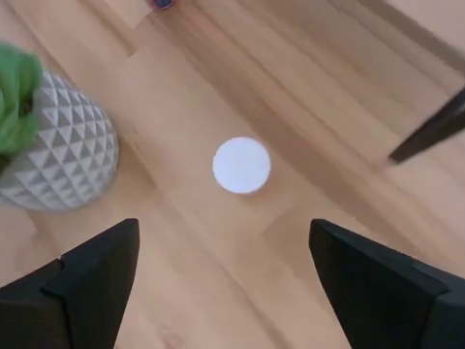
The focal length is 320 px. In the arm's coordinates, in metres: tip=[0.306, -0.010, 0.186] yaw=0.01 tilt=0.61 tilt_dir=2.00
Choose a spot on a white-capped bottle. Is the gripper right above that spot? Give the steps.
White-capped bottle: pixel (241, 166)
Where the gripper would land: (267, 235)
Offset right in the picture ≈ -0.013 m
Offset up in the picture ≈ 0.051 m
Picture right, in the arm's axes = (cos(yaw), sin(yaw)) = (cos(0.01), sin(0.01)) = (1.000, 0.010)
Picture up, in the arm's axes = (-sin(yaw), cos(yaw)) = (-0.010, 1.000)
Move = offset right × picture right + offset up × picture up = -0.013 × (1.000, 0.010) + 0.051 × (-0.010, 1.000) = (-0.014, 0.051) m
New position = tip + move = (0.306, -0.010) + (-0.014, 0.051) = (0.292, 0.041) m
Length of the move = √((-0.014)² + 0.051²) = 0.053 m
Lined up (within 0.02 m)? 0.053 ≥ 0.02, so no
